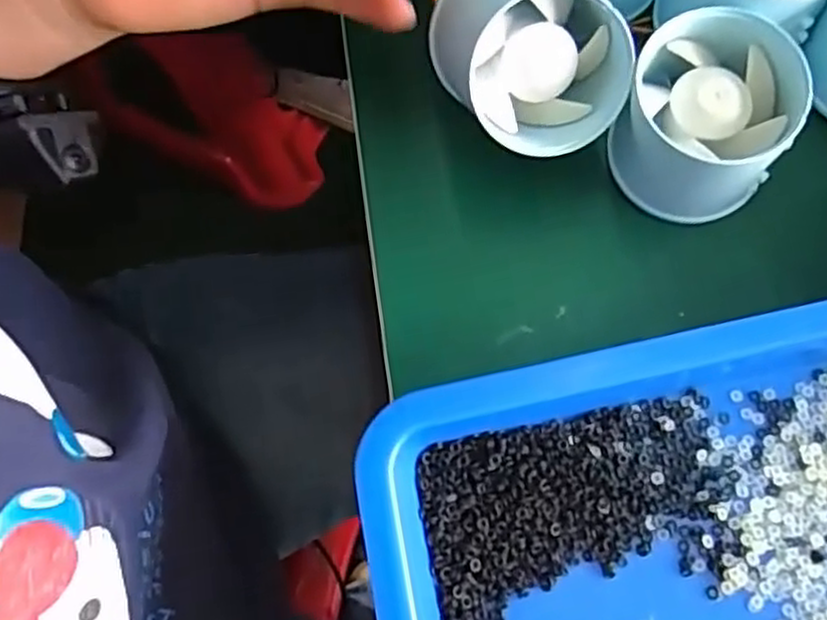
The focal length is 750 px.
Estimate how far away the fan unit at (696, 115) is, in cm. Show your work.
Edges: (708, 7), (708, 222)
True size ≈ 7.0 cm
Size in pixels = 222 − 7 = 215 px
Distance = focal length × true size / size in pixels = 750 × 7.0 / 215 = 24.4 cm
